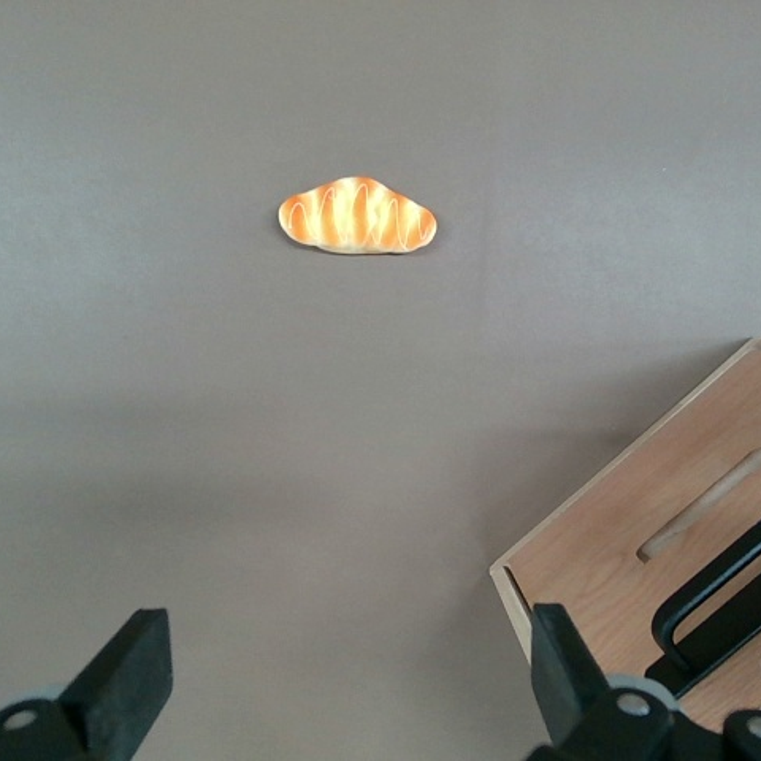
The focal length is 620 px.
Give the small orange toy bread roll's coordinates in the camera frame, in millimetres, with axes x right, y down, z forward.
-35, -145, 510
